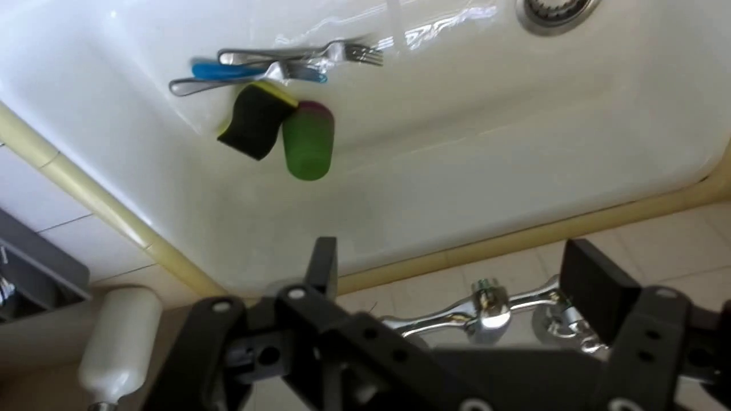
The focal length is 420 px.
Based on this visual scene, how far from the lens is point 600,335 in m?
0.134

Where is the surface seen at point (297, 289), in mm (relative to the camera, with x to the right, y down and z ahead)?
(-20, 23, 115)

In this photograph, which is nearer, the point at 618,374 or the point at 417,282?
the point at 618,374

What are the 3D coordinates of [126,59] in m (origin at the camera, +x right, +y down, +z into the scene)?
(-0.299, -0.183, 0.518)

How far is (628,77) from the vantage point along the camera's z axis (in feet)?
2.034

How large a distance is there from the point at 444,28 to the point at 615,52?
0.259 meters

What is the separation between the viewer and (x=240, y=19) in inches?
19.99

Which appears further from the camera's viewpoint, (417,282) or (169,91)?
(417,282)

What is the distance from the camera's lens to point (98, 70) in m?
0.491

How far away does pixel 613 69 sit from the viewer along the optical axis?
61.6 cm

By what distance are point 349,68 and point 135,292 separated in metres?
0.427

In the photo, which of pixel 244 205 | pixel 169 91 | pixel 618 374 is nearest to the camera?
pixel 618 374

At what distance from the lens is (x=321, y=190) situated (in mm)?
689

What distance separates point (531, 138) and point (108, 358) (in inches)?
25.87

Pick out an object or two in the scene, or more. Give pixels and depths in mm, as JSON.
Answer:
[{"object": "blue utensil", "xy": [226, 70], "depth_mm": 543}, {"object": "black-and-yellow sponge", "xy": [256, 123], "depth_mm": 597}]

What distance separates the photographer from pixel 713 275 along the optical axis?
537mm

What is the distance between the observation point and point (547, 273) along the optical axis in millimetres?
584

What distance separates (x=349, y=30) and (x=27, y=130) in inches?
14.38
